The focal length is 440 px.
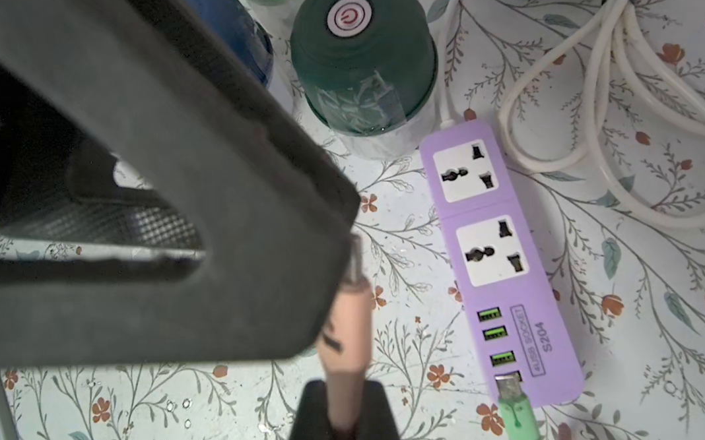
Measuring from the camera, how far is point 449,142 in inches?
11.48

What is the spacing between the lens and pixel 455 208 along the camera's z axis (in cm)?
28.0

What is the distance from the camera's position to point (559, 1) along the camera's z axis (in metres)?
0.33

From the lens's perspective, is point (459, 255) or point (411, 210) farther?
point (411, 210)

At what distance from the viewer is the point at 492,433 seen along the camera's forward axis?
10.85 inches

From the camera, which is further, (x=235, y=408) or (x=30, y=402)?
(x=30, y=402)

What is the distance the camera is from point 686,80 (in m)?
0.29

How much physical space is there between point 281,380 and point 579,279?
201 mm

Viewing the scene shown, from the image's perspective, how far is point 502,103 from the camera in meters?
0.31

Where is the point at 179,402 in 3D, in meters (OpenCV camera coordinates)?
(-0.122, 0.116, 0.326)

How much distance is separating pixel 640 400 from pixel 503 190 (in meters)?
0.13

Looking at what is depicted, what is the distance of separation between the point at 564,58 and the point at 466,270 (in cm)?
17.1

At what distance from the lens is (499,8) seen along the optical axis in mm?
340

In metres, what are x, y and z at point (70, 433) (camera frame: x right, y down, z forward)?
(-0.206, 0.142, 0.341)

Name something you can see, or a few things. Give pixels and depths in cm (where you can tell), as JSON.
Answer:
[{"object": "peach cable", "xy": [343, 317]}, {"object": "dark green grinder", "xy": [360, 57], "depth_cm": 23.1}]

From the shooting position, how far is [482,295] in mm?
265

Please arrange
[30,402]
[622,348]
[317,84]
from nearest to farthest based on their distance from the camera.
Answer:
[317,84]
[622,348]
[30,402]
